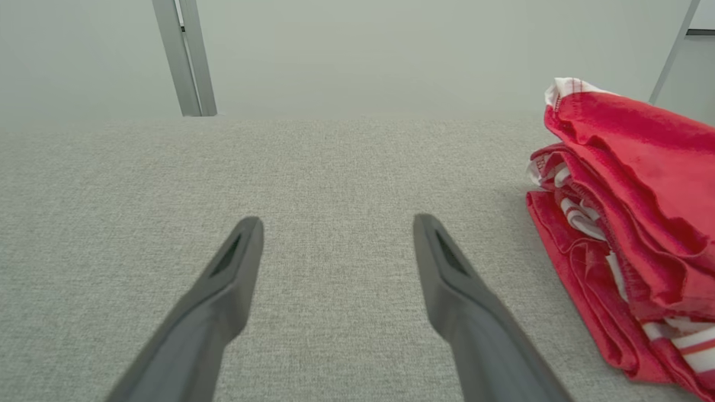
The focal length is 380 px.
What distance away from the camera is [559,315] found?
21.9cm

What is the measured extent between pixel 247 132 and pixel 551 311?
315mm

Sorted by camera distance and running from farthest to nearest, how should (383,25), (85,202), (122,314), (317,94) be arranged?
(317,94)
(383,25)
(85,202)
(122,314)

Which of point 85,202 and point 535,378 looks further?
point 85,202

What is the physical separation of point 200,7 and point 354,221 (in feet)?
1.953

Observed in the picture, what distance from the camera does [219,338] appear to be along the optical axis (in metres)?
0.075

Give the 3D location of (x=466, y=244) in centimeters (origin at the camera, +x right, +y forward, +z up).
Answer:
(7.2, 25.9, -2.9)

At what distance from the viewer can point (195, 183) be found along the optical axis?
300mm

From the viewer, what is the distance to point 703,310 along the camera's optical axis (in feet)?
0.557

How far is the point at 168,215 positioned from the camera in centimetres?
26.5

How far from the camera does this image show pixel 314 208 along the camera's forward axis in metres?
0.280

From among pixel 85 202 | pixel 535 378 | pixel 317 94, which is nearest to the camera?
pixel 535 378

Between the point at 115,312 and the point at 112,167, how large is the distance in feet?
0.565

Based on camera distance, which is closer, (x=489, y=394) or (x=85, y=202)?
(x=489, y=394)

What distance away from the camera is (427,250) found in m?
0.097

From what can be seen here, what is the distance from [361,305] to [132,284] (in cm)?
13.8

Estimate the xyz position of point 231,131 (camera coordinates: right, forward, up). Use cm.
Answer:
(-13.7, 39.7, 7.6)

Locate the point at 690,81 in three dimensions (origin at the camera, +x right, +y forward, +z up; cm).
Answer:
(186.3, 218.9, 66.8)

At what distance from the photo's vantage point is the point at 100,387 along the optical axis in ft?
0.552

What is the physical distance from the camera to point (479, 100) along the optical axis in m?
0.825

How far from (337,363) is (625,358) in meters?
0.138

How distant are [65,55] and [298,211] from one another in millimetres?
699

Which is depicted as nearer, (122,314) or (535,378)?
(535,378)
